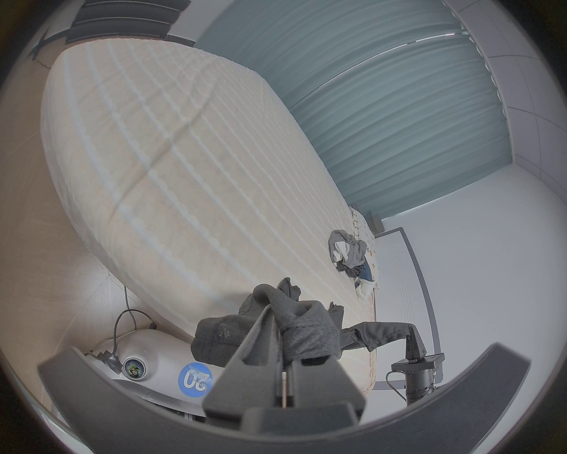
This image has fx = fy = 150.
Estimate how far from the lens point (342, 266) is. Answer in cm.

67.9

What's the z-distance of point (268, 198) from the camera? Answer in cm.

45.7

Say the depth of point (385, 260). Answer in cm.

128.5

